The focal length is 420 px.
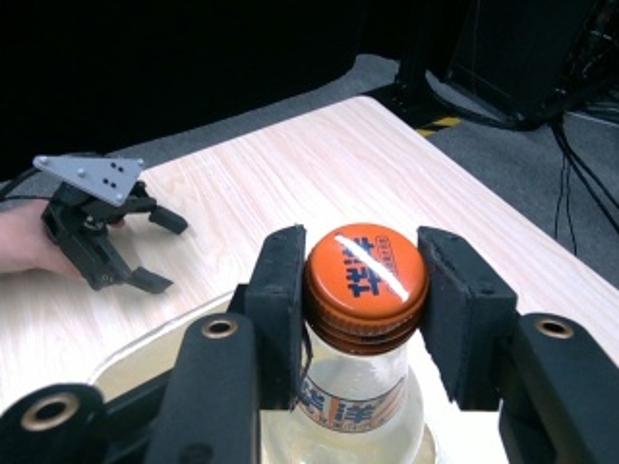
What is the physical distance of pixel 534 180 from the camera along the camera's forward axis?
1490 millimetres

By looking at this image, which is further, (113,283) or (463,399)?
(113,283)

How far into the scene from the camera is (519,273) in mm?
472

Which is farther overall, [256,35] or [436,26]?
[436,26]

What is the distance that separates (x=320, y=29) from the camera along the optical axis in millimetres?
1316

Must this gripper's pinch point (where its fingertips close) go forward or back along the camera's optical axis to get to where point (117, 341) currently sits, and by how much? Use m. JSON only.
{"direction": "forward", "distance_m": 0.300}

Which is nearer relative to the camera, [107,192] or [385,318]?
[385,318]

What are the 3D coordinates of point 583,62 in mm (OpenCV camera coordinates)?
(1146, -709, 1706)

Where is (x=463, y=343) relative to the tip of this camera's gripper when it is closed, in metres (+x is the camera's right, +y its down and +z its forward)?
(0.015, 0.014, -0.037)

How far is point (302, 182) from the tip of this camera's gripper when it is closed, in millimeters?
454

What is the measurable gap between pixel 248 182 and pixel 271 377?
1.620 ft

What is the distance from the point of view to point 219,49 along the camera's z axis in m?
1.146

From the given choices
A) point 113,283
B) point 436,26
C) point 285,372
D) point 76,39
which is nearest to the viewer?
point 285,372

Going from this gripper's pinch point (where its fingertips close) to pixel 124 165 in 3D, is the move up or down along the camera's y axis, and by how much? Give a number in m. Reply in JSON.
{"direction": "up", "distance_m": 0.067}

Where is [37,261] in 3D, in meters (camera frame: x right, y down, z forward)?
(-0.252, 0.028, 0.397)

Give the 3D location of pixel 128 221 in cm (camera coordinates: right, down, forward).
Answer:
(-21.6, -1.3, 51.0)

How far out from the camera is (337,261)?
0.299 feet

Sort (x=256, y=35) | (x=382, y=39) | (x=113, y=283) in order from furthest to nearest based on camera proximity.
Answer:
(x=382, y=39) > (x=256, y=35) > (x=113, y=283)

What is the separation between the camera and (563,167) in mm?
1539

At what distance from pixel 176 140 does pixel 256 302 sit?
1.450 metres

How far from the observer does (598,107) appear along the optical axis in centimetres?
180.1

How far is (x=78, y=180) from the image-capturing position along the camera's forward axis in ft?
1.131

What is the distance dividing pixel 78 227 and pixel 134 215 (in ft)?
0.427

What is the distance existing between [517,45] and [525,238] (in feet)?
4.416

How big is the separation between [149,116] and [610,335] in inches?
44.34

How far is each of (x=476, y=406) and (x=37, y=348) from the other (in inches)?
17.42

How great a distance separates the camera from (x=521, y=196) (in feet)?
4.726
